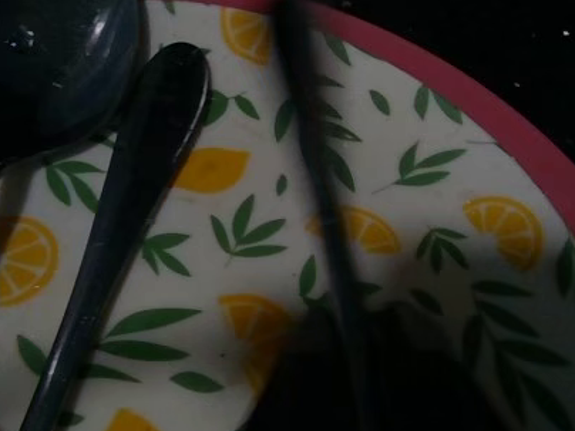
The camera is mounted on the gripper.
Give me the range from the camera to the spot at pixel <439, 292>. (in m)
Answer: 0.120 m
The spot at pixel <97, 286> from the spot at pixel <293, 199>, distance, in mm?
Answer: 46 mm
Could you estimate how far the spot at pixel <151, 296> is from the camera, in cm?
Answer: 11.1 cm
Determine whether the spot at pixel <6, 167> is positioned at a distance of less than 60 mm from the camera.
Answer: nope
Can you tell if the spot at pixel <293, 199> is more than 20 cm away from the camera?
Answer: nope
